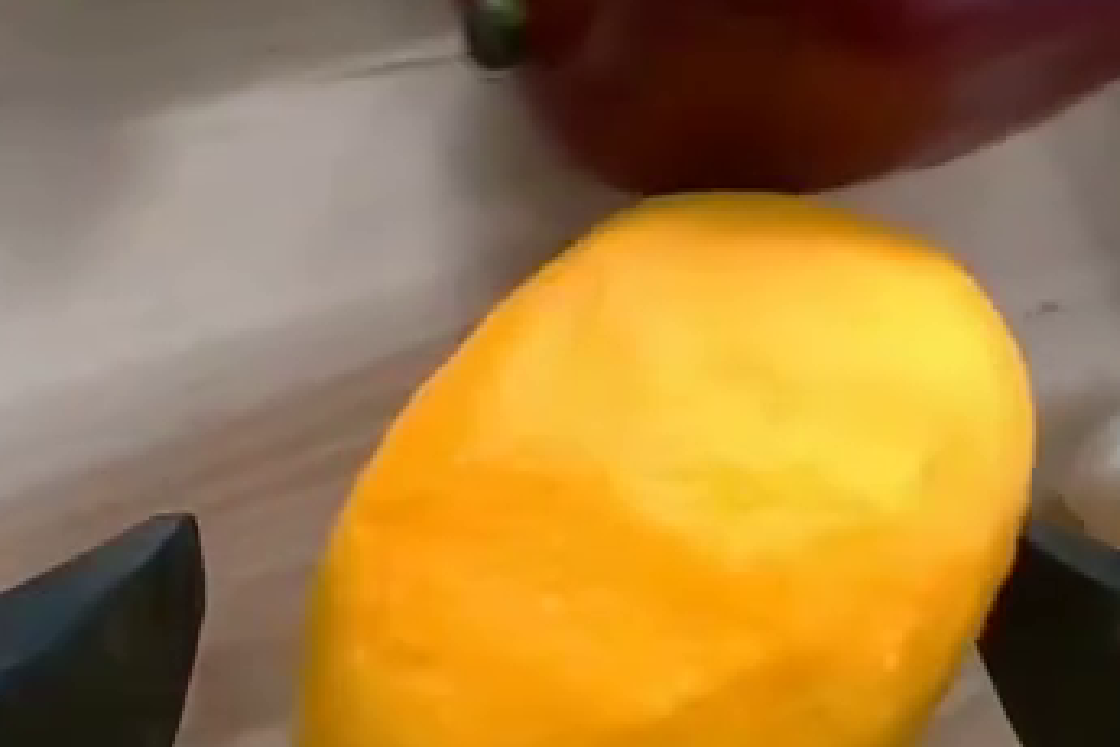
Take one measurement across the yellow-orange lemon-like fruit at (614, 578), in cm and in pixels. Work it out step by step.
True size ≈ 5.7 cm
Edge pixels: (316, 578), (1004, 578)
Size in pixels = 1004 - 316 = 688 px
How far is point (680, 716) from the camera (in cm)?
7.7
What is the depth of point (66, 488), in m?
0.119
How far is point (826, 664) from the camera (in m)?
0.079
